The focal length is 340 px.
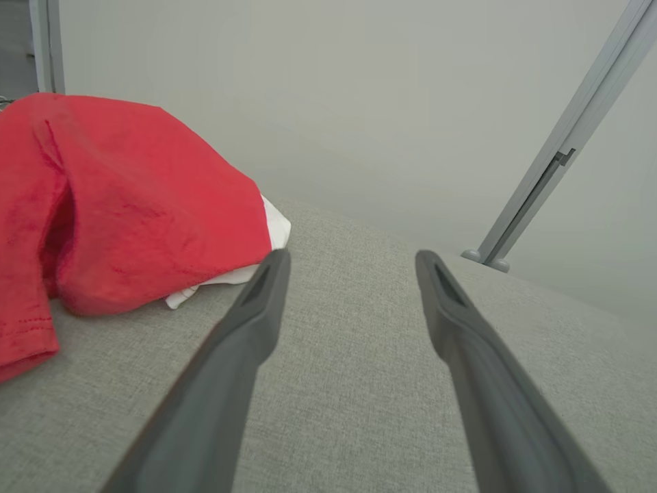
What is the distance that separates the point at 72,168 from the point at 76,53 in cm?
73.4

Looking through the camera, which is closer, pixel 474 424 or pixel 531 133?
pixel 474 424

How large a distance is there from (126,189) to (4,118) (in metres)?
0.099

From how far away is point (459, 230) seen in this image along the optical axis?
68.8 cm

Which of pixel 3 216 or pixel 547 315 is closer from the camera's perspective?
pixel 3 216

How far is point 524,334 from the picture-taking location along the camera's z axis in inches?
11.99

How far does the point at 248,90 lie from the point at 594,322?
67.8 centimetres

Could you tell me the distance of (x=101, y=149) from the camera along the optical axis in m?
0.248

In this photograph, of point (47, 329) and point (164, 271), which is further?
point (164, 271)

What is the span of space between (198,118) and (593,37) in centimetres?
73.2

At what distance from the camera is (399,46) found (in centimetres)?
55.0

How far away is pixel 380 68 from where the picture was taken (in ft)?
1.890

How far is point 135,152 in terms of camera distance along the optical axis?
0.278m

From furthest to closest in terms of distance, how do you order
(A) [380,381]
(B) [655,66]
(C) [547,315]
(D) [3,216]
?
(B) [655,66]
(C) [547,315]
(A) [380,381]
(D) [3,216]

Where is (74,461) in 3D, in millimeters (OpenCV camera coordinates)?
(-116, 99, 160)

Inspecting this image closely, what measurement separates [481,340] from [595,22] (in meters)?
0.660

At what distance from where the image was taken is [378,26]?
0.543 meters

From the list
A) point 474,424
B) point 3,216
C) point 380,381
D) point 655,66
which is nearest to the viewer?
point 474,424

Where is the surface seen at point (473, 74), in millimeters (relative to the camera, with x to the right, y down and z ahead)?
(248, -294, 541)

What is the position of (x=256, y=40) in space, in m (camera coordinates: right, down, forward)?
(-0.130, -0.372, 0.605)

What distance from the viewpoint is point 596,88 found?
504 millimetres

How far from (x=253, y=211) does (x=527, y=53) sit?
529 millimetres

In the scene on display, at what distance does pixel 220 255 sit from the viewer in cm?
24.1
